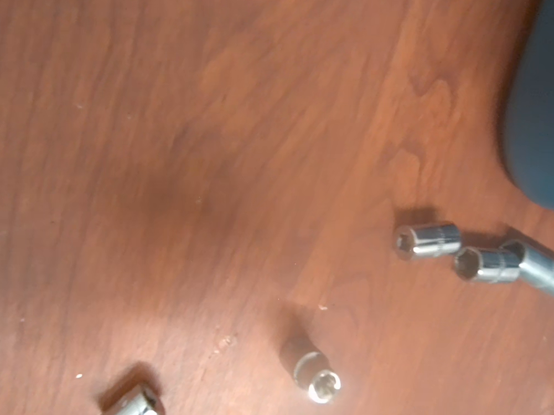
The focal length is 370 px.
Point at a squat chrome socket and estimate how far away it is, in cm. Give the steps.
Location: (430, 240)
Edge pixels: (394, 243), (460, 239)
Span in the image = √((460 − 394)² + (243 − 239)²) = 66 px
Real span ≈ 2.9 cm
Depth = focal length × real span / span in the image = 370 × 2.9 / 66 = 16.3 cm
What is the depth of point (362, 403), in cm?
19.0
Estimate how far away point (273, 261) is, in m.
0.16
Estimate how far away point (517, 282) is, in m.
0.21
